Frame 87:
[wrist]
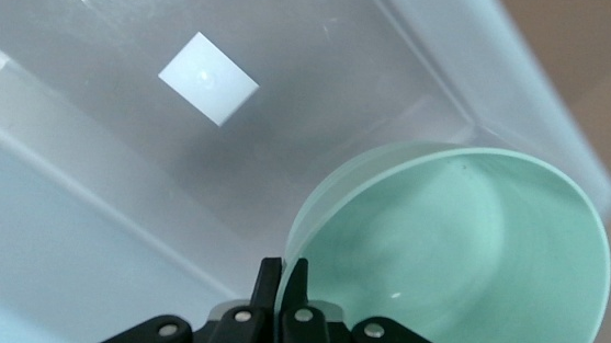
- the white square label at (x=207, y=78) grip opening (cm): 4.7
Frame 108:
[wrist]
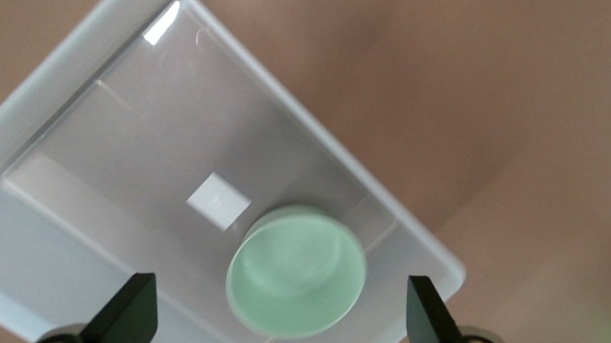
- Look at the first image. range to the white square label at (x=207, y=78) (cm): 24.6
